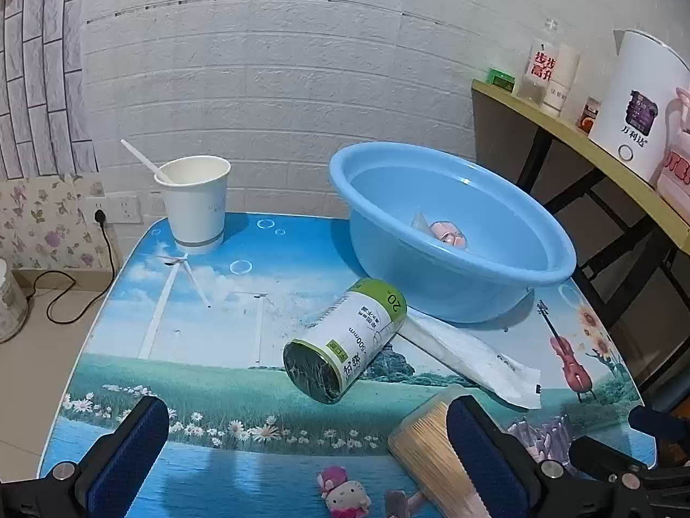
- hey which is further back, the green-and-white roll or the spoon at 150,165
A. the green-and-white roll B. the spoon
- B
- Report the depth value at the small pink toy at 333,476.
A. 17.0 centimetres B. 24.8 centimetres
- A
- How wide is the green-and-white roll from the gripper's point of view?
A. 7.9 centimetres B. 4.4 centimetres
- B
